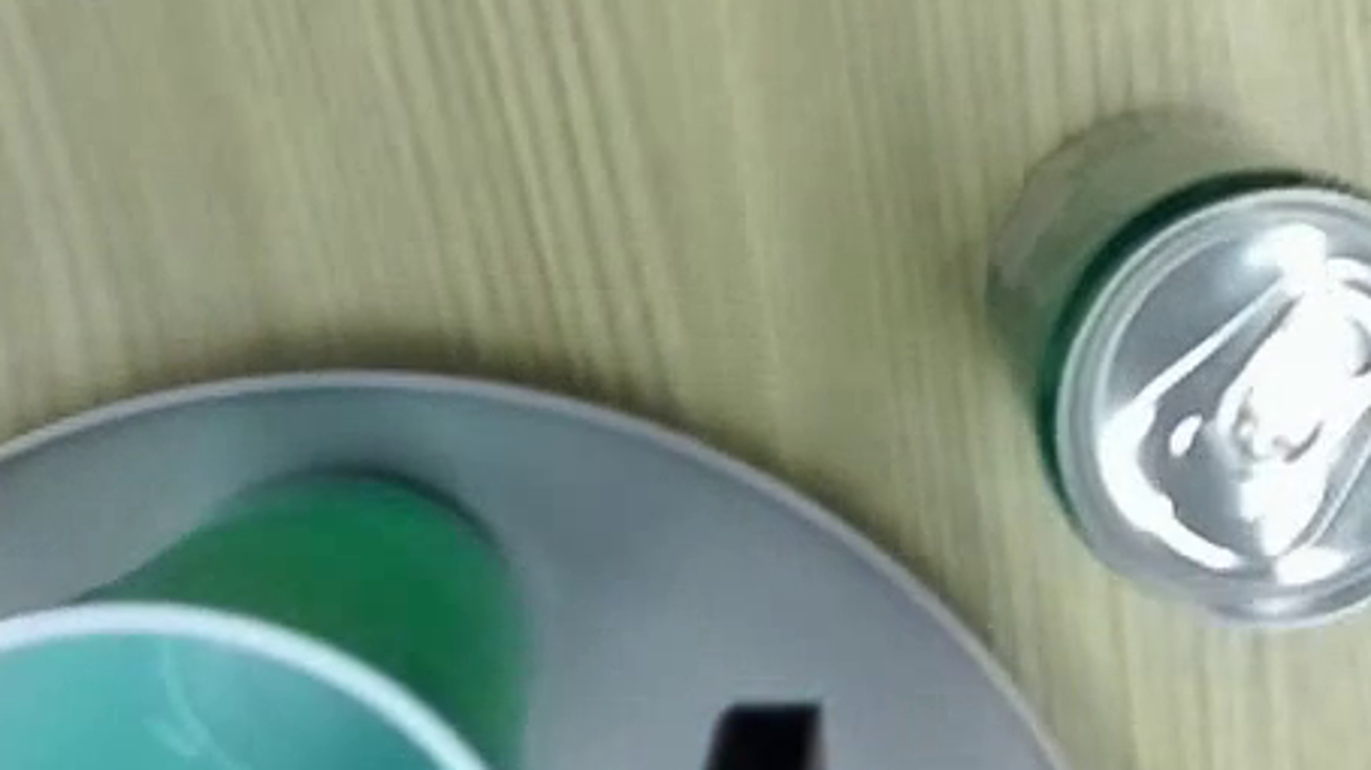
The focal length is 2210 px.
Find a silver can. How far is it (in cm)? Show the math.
Location: (1221, 303)
Opposite edges: (1127, 571), (1326, 181)
Span in the image = √((1326 − 1127)² + (571 − 181)²) = 438 px
Real span ≈ 5.2 cm
Distance from the camera = focal length × real span ÷ span in the image = 2210 × 5.2 ÷ 438 = 26.2 cm
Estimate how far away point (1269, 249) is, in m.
0.261
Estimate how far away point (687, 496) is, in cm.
36.5
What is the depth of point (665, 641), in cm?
37.3
